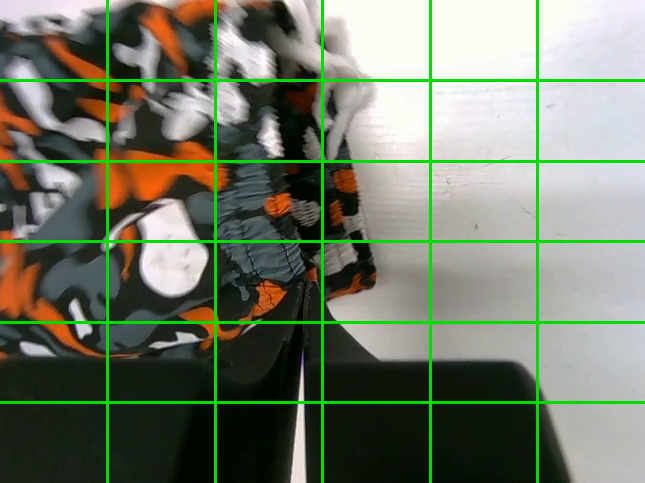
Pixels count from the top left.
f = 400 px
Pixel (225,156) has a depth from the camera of 174 millimeters.
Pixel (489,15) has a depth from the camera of 183 millimeters.
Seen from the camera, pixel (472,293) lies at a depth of 221 millimeters.
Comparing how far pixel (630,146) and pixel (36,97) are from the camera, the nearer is pixel (630,146).
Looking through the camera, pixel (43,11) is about 251 millimeters away.
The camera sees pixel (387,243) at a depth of 227 millimeters.
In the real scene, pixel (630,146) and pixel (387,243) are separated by 122 millimeters, point to point.
